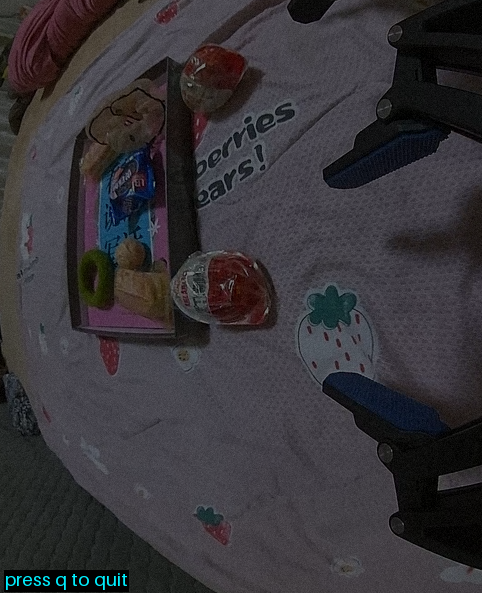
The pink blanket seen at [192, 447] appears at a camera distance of 262 millimetres.
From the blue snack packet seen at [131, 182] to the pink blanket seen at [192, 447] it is 280 millimetres.
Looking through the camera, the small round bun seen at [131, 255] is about 271 millimetres away.
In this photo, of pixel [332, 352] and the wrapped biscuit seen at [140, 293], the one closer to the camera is pixel [332, 352].
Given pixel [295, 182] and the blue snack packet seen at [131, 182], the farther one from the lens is the blue snack packet seen at [131, 182].
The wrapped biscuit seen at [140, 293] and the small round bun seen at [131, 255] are 57 millimetres apart.
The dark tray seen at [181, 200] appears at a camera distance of 241 millimetres.
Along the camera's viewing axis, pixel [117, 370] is 338 millimetres out.
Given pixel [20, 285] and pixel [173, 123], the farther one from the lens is pixel [20, 285].
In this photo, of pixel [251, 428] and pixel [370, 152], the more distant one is pixel [251, 428].
